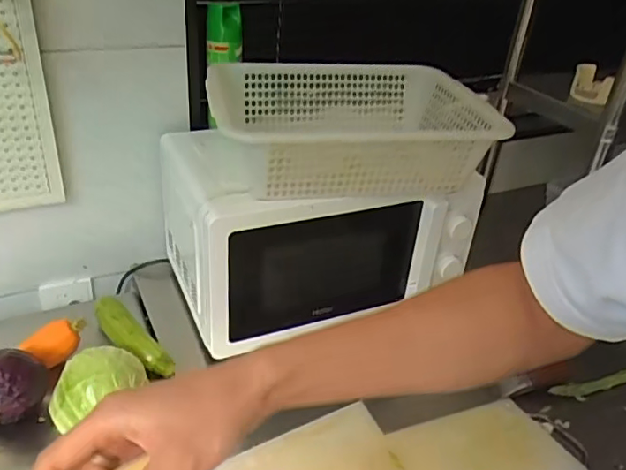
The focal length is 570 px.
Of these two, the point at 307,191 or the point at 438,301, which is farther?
the point at 307,191

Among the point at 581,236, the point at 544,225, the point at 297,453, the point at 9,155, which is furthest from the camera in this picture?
the point at 9,155

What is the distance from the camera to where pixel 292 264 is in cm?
78.8

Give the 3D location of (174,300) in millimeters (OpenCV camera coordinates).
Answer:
(-242, 115, 988)

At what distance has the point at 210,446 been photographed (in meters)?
0.319

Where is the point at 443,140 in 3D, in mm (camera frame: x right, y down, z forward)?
(163, -118, 708)

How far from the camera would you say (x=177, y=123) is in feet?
3.019

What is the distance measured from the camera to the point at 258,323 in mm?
817

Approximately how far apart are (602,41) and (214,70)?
0.942 m

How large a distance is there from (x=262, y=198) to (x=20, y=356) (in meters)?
0.362

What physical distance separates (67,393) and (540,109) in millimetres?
1141

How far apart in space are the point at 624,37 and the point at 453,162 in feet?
2.711

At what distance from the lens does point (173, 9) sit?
855 millimetres

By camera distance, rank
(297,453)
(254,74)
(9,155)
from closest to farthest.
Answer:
(297,453) → (9,155) → (254,74)

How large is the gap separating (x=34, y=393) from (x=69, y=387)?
4.2 centimetres

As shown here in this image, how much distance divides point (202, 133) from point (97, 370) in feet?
1.292

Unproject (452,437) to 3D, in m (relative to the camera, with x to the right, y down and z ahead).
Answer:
(0.181, 0.263, 0.740)

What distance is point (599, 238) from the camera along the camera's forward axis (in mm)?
345

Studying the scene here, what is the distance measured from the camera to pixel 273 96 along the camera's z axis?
2.955ft

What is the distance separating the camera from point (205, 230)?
2.344 feet

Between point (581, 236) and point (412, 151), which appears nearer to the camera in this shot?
point (581, 236)

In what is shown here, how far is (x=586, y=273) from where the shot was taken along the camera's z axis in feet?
1.141

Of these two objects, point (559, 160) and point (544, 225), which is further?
point (559, 160)
